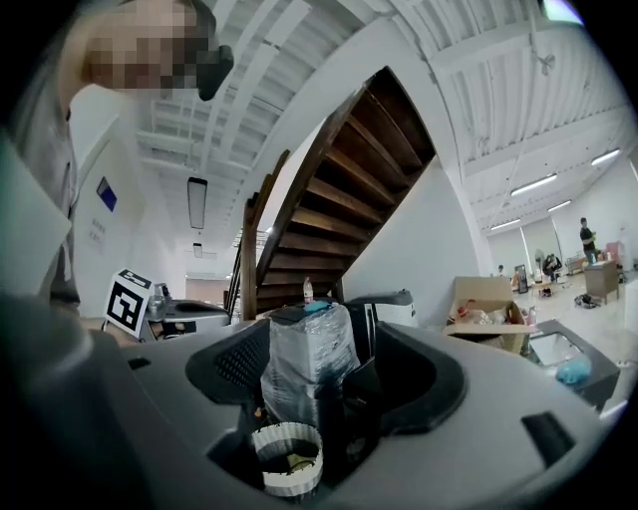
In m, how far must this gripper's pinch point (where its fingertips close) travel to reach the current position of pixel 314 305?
0.93

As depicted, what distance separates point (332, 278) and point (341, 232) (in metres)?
0.91

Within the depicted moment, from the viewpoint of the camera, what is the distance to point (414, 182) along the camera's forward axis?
4.938 feet

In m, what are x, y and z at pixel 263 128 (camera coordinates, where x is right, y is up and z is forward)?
(-0.514, 1.126, 1.103)

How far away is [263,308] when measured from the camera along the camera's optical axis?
1850mm

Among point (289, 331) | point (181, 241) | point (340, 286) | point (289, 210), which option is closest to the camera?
point (289, 331)

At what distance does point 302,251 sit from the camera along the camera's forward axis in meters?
1.57

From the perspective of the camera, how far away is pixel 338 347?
829 millimetres

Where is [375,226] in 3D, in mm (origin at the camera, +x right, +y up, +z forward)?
(714, 332, 1871)

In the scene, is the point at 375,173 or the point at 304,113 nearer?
the point at 304,113

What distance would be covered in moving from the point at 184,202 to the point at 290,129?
204.4cm

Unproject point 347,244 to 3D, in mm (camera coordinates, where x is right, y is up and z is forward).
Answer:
(355, 100, 1932)

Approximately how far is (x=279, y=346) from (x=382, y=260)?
151.7cm

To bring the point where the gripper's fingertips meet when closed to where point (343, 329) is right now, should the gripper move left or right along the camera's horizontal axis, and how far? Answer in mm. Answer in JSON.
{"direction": "right", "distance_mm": 160}

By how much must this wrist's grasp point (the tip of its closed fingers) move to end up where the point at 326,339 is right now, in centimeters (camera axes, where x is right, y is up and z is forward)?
(4.4, -45.5, 70.1)

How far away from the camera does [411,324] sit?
116.9 centimetres

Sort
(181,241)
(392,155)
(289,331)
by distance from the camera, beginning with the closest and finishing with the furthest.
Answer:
1. (289,331)
2. (392,155)
3. (181,241)

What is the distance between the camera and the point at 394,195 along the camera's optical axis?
1684 millimetres

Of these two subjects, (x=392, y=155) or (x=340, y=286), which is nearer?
(x=392, y=155)

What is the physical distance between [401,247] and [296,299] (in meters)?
1.55

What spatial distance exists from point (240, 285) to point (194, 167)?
1.27 m

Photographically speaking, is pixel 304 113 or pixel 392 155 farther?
pixel 392 155

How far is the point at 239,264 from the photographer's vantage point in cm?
195.9

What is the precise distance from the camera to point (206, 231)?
2.75 m

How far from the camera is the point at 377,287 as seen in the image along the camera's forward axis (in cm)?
185.7

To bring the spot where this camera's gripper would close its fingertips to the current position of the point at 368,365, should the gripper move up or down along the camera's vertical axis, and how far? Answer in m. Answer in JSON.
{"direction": "down", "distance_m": 0.443}

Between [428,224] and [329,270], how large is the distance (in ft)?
4.44
